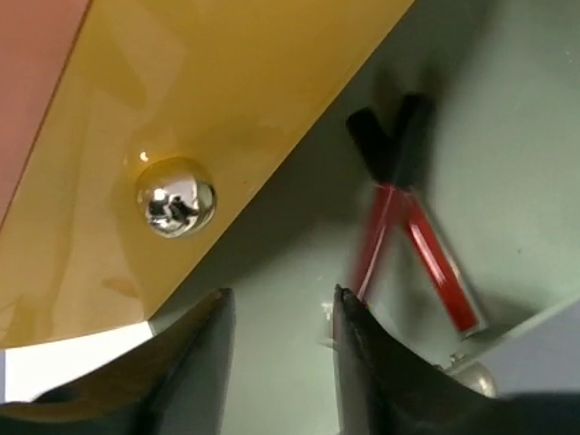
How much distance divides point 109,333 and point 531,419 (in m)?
0.491

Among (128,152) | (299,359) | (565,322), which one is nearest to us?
(128,152)

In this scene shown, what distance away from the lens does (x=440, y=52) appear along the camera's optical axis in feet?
0.640

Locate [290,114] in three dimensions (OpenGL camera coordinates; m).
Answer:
(0.000, 0.030, -0.159)

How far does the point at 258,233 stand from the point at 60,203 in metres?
0.125

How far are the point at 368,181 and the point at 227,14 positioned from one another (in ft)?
0.447

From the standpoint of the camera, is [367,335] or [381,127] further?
[381,127]

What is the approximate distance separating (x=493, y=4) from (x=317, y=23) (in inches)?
2.54

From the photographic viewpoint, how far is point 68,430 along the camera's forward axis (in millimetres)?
48

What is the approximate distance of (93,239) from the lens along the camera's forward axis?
0.167 metres

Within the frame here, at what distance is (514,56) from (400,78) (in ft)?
0.202

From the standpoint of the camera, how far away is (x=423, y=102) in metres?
0.210

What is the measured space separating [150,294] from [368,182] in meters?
0.107

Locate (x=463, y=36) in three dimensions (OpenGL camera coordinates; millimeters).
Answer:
(59, 62, -181)

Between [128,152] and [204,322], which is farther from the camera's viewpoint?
[128,152]

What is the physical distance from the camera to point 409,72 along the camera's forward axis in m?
0.213

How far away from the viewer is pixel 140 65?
11.9 cm

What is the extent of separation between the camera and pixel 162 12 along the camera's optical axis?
110 millimetres

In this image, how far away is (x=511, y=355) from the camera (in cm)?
22.1

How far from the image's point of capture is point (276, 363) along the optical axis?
24.3 centimetres

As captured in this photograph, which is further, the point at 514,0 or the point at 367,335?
the point at 514,0

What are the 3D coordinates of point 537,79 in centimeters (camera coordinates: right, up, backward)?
(7.3, 4.0, -15.5)

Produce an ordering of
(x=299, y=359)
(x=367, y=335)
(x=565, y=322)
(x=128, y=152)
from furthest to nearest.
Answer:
(x=299, y=359) > (x=565, y=322) > (x=128, y=152) > (x=367, y=335)
